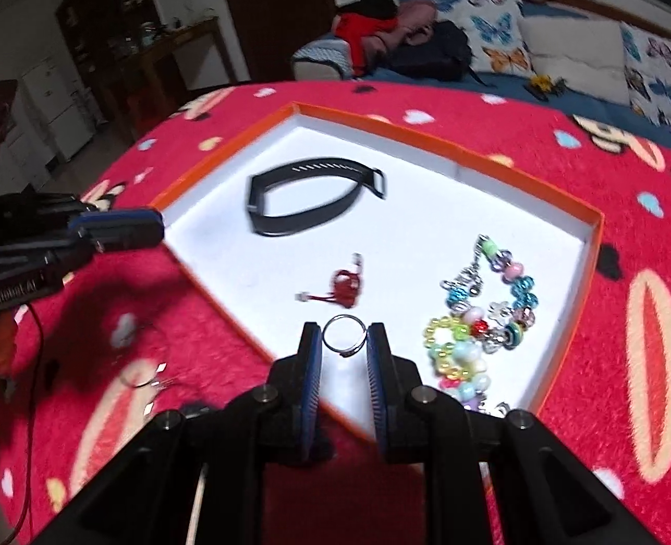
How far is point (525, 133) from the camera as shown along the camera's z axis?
0.848ft

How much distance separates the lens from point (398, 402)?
3.19 inches

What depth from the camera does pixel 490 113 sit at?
288 millimetres

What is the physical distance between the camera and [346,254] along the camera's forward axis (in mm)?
207

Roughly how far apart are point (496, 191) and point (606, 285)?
0.351 ft

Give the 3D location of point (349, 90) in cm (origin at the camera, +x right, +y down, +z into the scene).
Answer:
(1.7, -24.1, 37.5)

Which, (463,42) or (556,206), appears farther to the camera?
(463,42)

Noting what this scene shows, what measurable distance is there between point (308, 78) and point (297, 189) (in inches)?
43.87

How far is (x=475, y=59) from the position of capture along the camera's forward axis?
3.552ft

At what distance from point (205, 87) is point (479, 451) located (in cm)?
318.1

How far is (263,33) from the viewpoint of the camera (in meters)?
1.885

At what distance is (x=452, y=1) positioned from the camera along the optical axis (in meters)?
1.056

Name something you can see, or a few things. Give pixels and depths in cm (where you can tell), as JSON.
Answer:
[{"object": "thin wire hoop", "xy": [139, 376]}, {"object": "black rubber fitness band", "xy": [312, 199]}, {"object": "slim silver ring", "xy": [344, 336]}, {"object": "small red knotted charm", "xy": [345, 285], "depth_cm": 18.5}]

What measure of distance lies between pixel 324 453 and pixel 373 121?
249 millimetres

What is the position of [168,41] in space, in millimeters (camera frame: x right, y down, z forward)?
(-1170, -1543, 1526)

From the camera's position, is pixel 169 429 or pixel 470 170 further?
pixel 470 170

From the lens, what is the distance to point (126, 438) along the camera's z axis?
15.3cm
